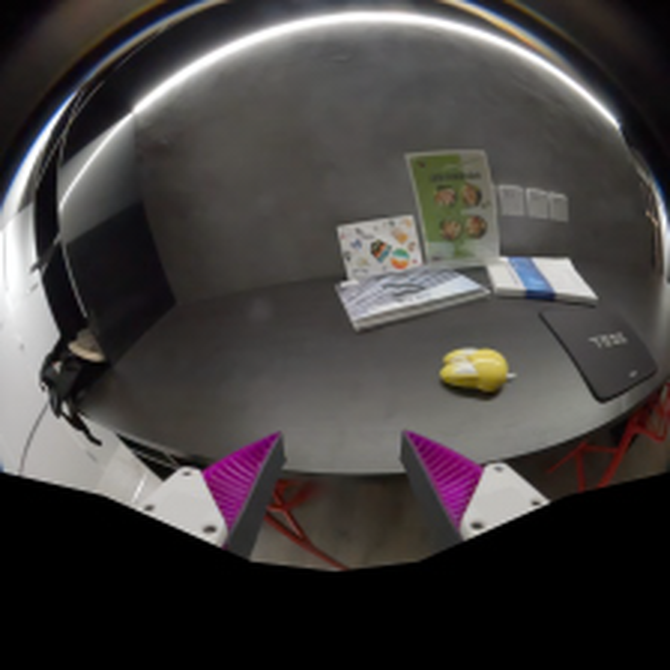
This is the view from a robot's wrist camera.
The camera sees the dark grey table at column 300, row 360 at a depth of 0.438 m.
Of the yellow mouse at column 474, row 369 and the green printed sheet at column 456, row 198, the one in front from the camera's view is the yellow mouse.
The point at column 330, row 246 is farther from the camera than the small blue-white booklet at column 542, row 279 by 0.261 m.
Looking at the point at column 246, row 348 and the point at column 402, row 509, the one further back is the point at column 402, row 509.
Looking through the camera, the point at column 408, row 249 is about 0.669 m away.
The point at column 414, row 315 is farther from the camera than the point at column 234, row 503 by 0.402 m.
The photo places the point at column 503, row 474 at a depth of 0.081 m.
